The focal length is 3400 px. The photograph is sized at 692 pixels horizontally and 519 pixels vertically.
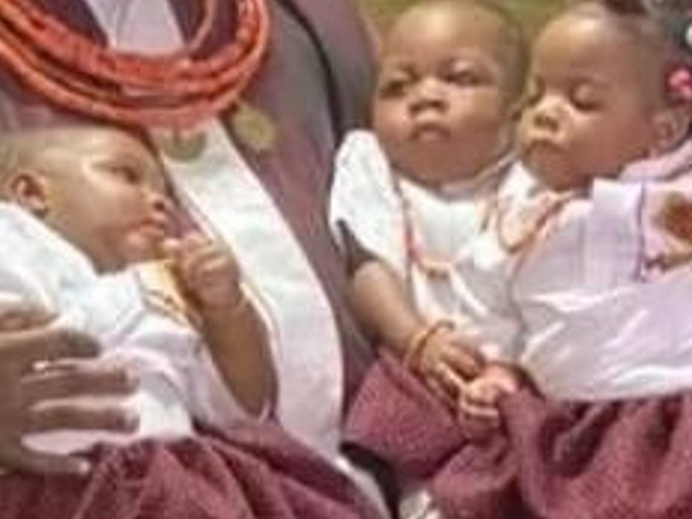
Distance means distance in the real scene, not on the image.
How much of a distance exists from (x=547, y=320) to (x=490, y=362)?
0.16ft

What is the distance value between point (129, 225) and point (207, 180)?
229 millimetres

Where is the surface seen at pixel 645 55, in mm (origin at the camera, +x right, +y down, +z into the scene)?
(212, -144, 2409)

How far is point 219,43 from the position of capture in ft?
8.22

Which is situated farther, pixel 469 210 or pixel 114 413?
pixel 469 210

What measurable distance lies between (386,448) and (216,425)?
242mm

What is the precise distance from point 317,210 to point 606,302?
0.81 feet

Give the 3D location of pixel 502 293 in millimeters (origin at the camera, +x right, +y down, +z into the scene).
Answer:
(114, 25, 2474)

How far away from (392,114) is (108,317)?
402 mm

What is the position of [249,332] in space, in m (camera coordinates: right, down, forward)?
(-0.07, 0.05, 2.30)

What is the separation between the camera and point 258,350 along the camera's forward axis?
232cm

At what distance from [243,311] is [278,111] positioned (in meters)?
0.29

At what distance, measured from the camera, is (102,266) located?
2.22 m

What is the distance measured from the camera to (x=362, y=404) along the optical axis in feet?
8.09

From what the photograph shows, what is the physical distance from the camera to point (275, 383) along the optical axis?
94.4 inches

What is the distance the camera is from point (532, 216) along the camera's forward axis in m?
2.45

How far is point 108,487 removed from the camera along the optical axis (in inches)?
81.7

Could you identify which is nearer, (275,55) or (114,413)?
(114,413)

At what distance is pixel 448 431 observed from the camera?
2417 millimetres

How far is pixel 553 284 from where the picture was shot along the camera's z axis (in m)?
2.43
